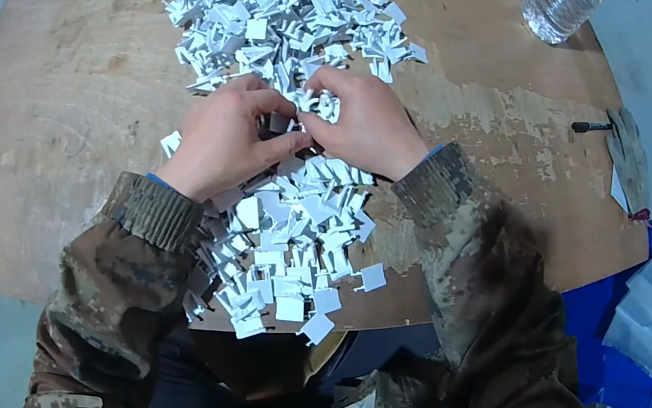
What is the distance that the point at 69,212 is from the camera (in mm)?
316

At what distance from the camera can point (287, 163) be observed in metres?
0.338

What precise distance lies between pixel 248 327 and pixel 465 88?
387 millimetres

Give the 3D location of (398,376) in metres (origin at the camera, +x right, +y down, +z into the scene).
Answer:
(0.096, 0.205, 0.362)

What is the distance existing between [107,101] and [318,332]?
37.0 cm

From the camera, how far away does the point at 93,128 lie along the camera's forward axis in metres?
0.334

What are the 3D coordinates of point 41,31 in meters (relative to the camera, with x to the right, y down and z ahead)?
(-0.450, -0.282, 0.347)

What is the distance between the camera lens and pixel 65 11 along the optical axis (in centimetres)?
35.9

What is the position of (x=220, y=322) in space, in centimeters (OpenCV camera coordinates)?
(-10.2, 12.4, 31.9)

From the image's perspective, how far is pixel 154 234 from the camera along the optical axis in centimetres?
25.1

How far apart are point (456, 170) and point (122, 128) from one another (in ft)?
1.210

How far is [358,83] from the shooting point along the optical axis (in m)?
0.287

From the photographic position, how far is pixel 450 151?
1.001 ft

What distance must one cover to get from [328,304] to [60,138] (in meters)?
0.386

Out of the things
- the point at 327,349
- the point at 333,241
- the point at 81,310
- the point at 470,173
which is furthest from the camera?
the point at 327,349

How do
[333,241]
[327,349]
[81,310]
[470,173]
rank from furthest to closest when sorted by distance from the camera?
1. [327,349]
2. [333,241]
3. [470,173]
4. [81,310]

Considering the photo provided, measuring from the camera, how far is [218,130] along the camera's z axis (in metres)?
0.272

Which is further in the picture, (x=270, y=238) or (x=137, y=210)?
(x=270, y=238)

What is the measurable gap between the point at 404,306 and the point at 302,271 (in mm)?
118

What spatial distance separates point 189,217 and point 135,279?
0.249 feet

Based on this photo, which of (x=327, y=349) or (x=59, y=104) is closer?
(x=59, y=104)

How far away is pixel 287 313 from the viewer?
0.321 meters

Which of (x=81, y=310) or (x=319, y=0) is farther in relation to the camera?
(x=319, y=0)
